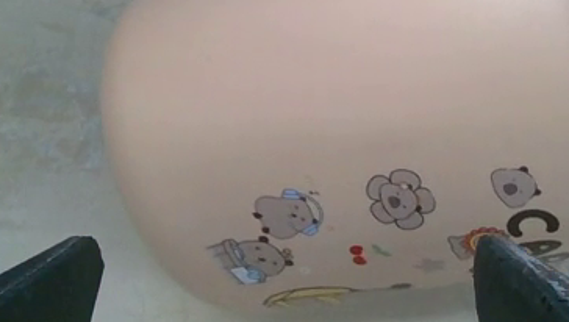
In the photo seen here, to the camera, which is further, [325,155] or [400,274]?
[400,274]

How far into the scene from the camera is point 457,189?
0.276 meters

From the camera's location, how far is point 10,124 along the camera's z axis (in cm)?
48.8

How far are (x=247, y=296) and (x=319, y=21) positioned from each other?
154 millimetres

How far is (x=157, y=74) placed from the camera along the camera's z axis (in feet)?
1.003

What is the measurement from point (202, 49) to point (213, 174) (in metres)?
0.055

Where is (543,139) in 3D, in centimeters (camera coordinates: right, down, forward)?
(10.0, -0.8, 25.5)

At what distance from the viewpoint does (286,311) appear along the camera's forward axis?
0.470 metres

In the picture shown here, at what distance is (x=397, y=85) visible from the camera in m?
0.263

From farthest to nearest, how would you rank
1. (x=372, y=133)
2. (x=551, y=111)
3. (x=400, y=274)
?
(x=400, y=274) → (x=372, y=133) → (x=551, y=111)

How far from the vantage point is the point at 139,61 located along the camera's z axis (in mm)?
312

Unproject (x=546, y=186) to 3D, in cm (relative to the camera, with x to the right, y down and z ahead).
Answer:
(10.6, 1.0, 26.7)

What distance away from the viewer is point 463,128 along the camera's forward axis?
0.854 feet

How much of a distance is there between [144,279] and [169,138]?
188 millimetres

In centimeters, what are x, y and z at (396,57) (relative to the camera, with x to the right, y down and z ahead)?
(4.4, -4.1, 26.1)

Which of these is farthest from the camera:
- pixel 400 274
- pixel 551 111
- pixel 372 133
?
pixel 400 274

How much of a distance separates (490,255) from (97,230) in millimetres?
377

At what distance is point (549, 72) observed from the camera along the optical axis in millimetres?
243

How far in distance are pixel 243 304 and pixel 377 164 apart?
12.9cm

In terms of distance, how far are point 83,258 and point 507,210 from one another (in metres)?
0.193

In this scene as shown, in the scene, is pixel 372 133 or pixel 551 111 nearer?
pixel 551 111

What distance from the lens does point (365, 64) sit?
266mm
